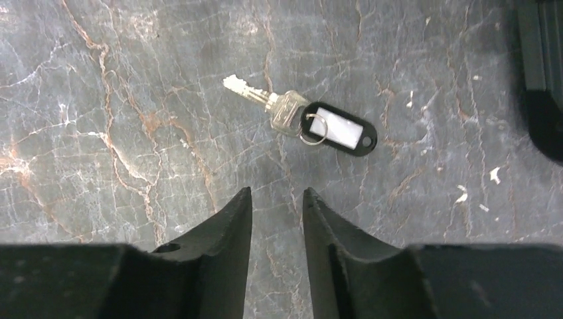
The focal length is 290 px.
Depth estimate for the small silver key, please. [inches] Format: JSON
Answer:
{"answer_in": 6.5}
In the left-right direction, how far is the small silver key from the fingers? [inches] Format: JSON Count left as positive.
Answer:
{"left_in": -0.1}
